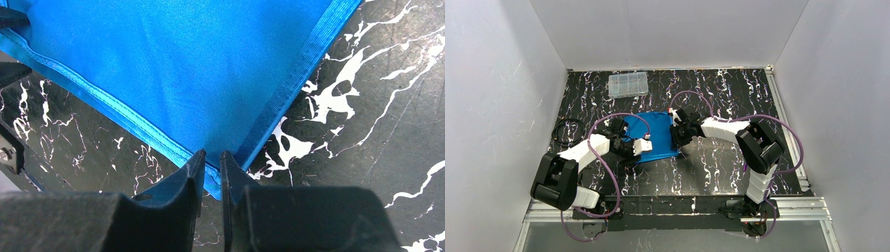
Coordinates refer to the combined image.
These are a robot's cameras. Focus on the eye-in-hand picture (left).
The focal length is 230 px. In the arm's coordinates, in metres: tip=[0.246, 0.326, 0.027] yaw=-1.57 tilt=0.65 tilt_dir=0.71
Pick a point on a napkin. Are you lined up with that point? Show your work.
Napkin: at (183, 63)
Spot straight below the gripper: (213, 152)
Gap right in the image ≈ -0.021 m
Gap up in the image ≈ 0.057 m
Image right, in the arm's axes = (cos(yaw), sin(yaw)) = (cos(-1.57), sin(-1.57)) = (0.001, -1.000)
Image up, in the arm's axes = (-sin(yaw), cos(yaw)) = (1.000, 0.001)
Move = gap right × image right + gap up × image up = -0.021 × (0.001, -1.000) + 0.057 × (1.000, 0.001) = (0.057, 0.021) m
Goal = tip + move = (0.246, 0.326) + (0.057, 0.021) = (0.303, 0.347) m
Distance to move = √(0.057² + 0.021²) = 0.061 m
Lined up (within 0.02 m)? 0.061 ≥ 0.02, so no
